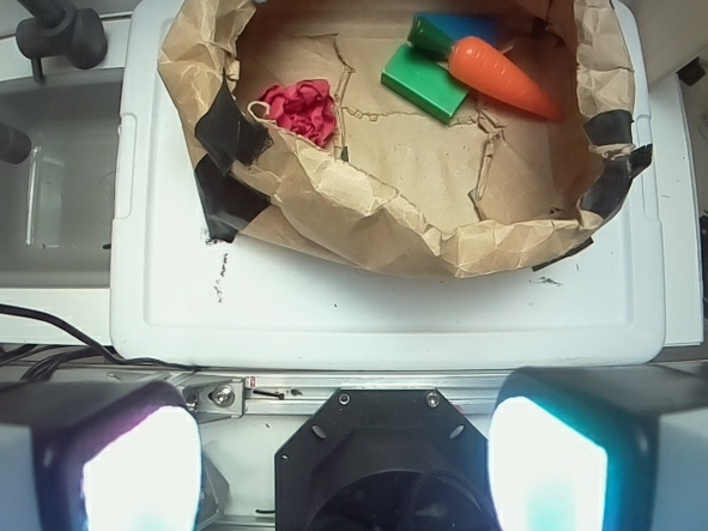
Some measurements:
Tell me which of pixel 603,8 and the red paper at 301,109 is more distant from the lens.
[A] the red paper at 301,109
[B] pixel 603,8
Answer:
A
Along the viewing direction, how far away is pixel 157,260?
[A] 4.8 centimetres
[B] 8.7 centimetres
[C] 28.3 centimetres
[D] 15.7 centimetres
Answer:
C
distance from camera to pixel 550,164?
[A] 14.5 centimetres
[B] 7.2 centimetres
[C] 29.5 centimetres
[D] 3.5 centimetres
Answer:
C
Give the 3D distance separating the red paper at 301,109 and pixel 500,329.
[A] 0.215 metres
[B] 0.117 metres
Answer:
A
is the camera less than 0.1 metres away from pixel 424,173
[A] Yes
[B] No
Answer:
B
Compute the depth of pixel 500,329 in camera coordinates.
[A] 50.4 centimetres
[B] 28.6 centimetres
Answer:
B
